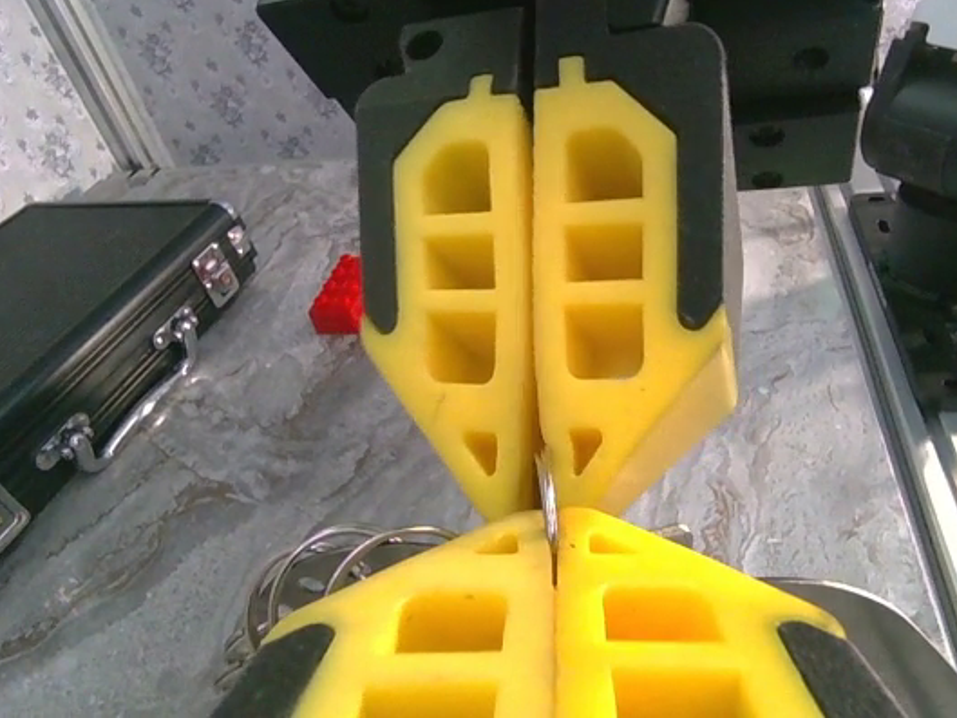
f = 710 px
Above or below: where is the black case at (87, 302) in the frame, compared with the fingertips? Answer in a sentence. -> The black case at (87, 302) appears above the fingertips in the frame.
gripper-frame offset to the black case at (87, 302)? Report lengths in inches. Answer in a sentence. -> The gripper should go 11.0 in to the left, 4.8 in down and 12.1 in forward.
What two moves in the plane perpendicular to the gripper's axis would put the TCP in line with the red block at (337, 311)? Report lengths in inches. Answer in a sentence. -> The in-plane displacement from the gripper axis to the red block at (337, 311) amounts to 5.5 in to the left and 5.8 in down.
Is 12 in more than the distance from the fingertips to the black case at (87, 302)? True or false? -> false
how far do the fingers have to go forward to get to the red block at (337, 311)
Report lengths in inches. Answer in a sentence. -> I'd say 13.6 in.
